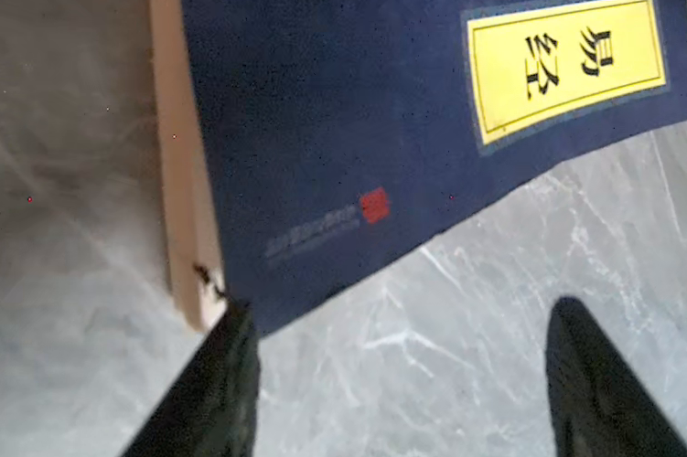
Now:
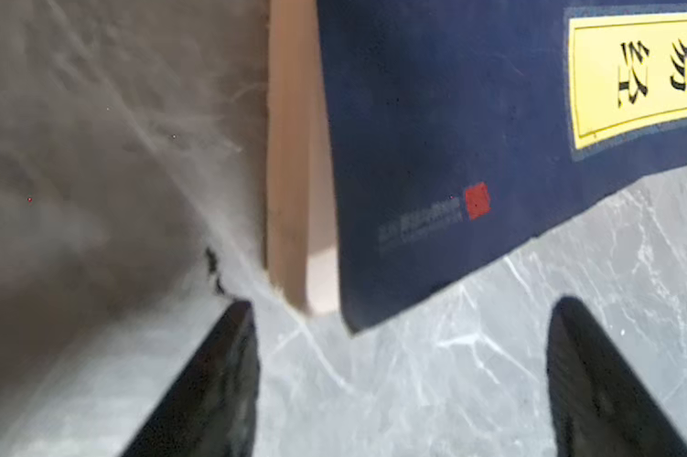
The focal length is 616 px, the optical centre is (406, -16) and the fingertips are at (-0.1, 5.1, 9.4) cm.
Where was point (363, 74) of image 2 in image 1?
[241, 98]
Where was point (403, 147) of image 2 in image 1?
[291, 163]
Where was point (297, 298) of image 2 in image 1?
[195, 319]
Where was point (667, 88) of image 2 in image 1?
[579, 75]
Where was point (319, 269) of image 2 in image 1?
[210, 288]
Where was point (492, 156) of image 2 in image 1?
[390, 161]
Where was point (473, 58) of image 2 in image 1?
[363, 69]
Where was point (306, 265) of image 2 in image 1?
[199, 286]
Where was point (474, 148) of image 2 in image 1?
[369, 156]
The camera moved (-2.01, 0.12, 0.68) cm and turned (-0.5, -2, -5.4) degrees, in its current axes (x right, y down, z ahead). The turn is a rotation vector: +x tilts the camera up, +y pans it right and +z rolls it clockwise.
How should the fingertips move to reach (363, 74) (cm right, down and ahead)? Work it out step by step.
In image 1: (241, 98)
Lens distortion: small
Without the rotation = (241, 98) rotated by (0.5, 2, 5.4) degrees = (254, 77)
Shift in x = 254 - 363 = -109 px
Pixels from centre = 254 - 406 = -152 px
Depth = (focal length * move right - pixels from centre * move ahead) / shift = (616 * (-2.01) - (-152) * 0.68) / (-109) = (-1238.16 - (-103.36)) / (-109) = -1134.8 / (-109) = 10.4 cm
Right of the camera = (x - centre x) * depth / focal length = (363 - 406) * 10.4 / 616 = -0.7 cm
Down from the camera = (y - centre y) * depth / focal length = (74 - (-16)) * 10.4 / 616 = 1.5 cm
Offset = (right, down, depth) - fingertips = (-0.7, 1.5, 10.4) - (-0.1, 5.1, 9.4) = (-0.6, -3.6, 1.0) cm
Is that point where the fingertips would close? no
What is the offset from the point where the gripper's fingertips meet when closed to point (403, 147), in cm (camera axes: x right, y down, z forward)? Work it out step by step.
In image 1: (291, 163)
Lens distortion: small
Without the rotation = (291, 163) rotated by (0.5, 2, 5.4) degrees = (297, 146)
Shift in x = 297 - 403 = -106 px
Pixels from centre = 297 - 406 = -109 px
Depth = (focal length * move right - pixels from centre * move ahead) / shift = (616 * (-2.01) - (-109) * 0.68) / (-106) = (-1238.16 - (-74.12)) / (-106) = -1164.04 / (-106) = 11.0 cm
Right of the camera ~ -0.1 cm
Down from the camera ~ 2.7 cm
Offset = (right, down, depth) - fingertips = (-0.1, 2.7, 11.0) - (-0.1, 5.1, 9.4) = (0.0, -2.4, 1.6) cm
Is that point where the fingertips would close? no
